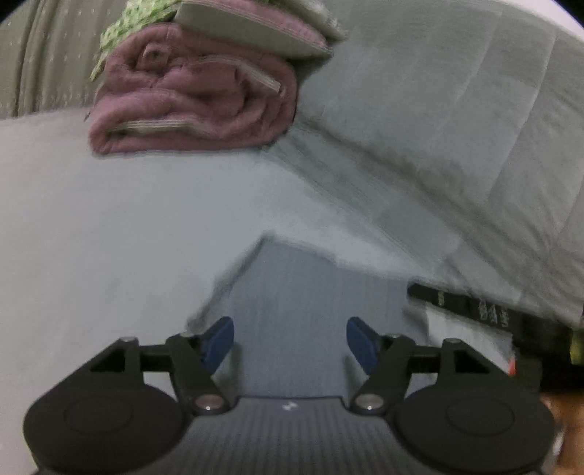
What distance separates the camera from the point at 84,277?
0.21 meters

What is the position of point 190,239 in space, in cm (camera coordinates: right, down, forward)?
(-11.4, -1.9, 30.0)

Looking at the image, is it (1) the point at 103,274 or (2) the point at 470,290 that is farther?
(2) the point at 470,290

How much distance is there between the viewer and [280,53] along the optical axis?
1.785ft

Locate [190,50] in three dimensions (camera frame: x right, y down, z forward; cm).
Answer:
(-21.5, -44.8, 43.9)

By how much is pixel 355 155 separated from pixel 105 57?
613mm

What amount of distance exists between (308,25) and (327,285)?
2.269 feet

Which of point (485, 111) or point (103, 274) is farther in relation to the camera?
point (485, 111)

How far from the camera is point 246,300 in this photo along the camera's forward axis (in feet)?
0.63

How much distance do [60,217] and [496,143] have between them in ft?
2.13

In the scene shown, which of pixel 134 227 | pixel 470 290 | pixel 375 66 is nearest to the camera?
pixel 134 227

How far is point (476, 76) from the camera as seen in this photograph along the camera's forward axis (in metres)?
0.34

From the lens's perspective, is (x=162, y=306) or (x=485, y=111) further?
(x=485, y=111)

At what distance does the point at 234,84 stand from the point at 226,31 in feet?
0.45

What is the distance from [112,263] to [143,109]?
1.273 feet

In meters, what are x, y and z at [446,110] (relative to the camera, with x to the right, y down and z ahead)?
(0.286, -0.265, 0.382)

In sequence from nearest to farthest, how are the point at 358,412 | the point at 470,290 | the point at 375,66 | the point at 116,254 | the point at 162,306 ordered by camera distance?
the point at 358,412 < the point at 162,306 < the point at 116,254 < the point at 470,290 < the point at 375,66

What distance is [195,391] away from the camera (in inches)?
2.56

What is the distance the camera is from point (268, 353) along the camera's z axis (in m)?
0.17

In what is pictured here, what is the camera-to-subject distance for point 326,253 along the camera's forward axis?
13.76 inches

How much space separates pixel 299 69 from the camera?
0.61 m

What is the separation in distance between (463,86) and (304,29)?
16.08 inches

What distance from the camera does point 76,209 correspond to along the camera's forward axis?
27.5 cm
